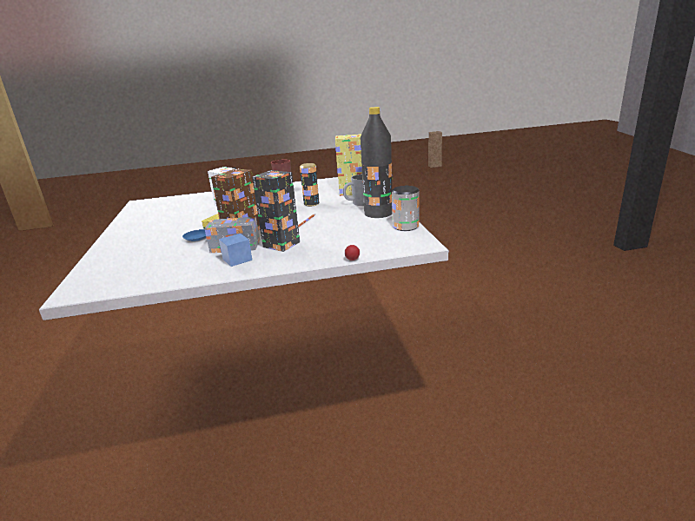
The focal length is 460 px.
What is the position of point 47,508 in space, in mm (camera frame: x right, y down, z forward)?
(-842, 696, 1283)

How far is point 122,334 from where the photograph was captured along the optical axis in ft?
6.857

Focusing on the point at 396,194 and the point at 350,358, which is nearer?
the point at 396,194

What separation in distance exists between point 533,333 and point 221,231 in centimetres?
135.5

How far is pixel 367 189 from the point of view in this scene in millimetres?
1343

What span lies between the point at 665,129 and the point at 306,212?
1956 millimetres

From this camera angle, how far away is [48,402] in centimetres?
169.6

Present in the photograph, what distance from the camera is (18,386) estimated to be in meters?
1.792

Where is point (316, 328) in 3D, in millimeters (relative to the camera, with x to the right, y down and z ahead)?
(-137, 302, 2028)

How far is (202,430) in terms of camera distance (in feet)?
4.972

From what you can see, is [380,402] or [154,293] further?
[380,402]

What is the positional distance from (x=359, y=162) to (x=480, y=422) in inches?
36.95

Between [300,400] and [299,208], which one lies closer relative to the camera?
[299,208]

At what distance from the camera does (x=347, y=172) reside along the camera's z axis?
61.68 inches

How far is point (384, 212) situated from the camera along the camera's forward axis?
4.470 feet

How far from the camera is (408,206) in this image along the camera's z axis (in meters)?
1.222

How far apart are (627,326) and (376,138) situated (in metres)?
1.382
